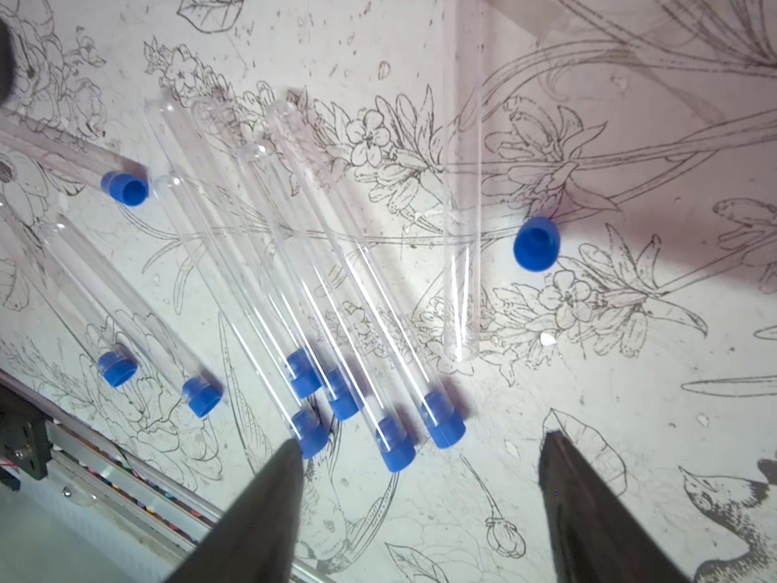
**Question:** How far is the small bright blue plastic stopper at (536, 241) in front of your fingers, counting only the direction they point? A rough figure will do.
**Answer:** 2 in

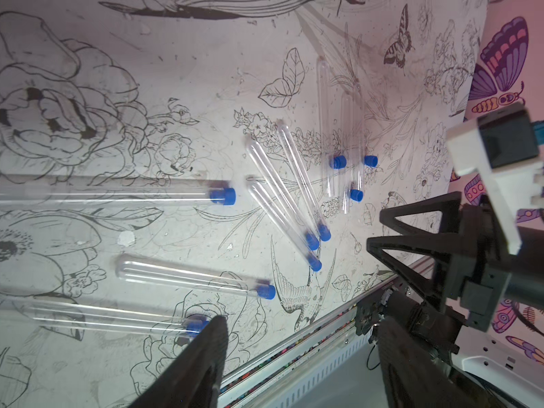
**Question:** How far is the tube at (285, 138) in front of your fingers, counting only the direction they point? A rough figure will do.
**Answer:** 7 in

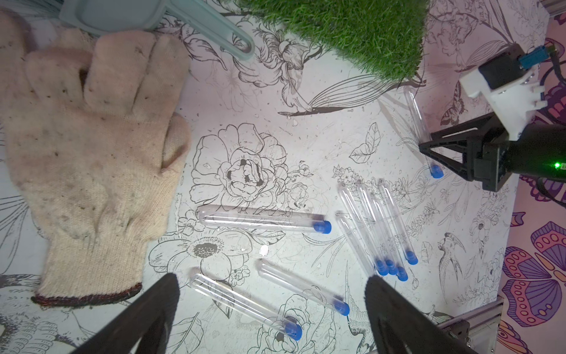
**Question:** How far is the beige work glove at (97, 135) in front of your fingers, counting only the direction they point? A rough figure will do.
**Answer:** 3 in

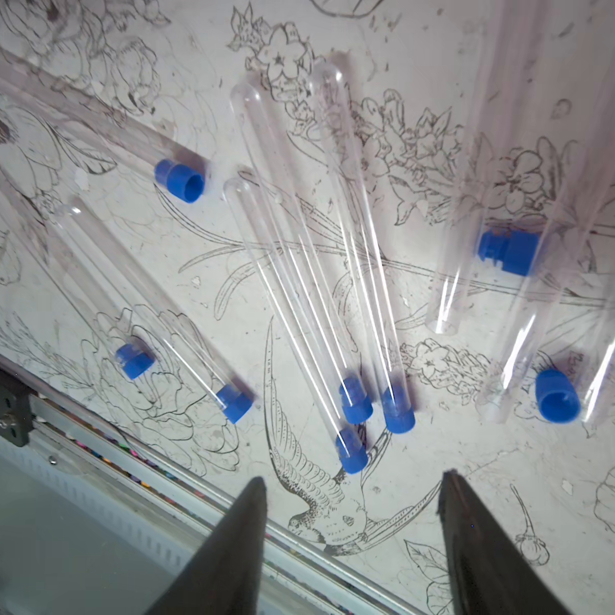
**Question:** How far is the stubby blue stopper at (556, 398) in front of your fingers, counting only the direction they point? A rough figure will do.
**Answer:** 2 in

